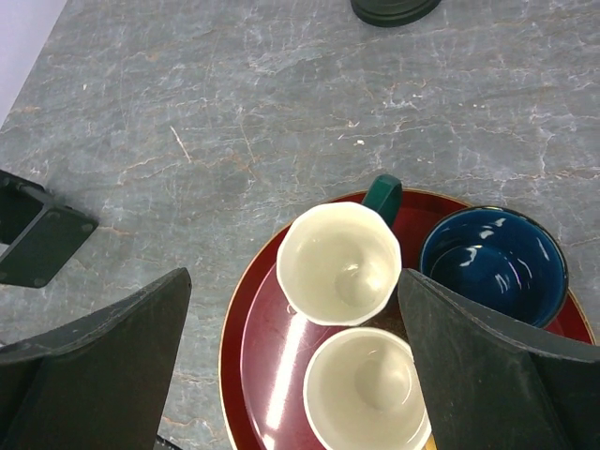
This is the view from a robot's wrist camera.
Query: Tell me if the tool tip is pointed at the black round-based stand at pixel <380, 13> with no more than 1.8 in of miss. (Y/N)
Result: N
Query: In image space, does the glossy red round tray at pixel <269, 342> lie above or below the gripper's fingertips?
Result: Below
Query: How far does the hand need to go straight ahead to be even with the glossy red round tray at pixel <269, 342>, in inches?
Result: 2.5 in
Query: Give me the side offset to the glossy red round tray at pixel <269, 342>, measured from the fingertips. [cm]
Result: Left by 2.6 cm
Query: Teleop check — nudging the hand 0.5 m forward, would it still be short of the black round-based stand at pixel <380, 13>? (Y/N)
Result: N
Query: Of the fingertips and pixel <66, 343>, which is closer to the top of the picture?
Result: The fingertips
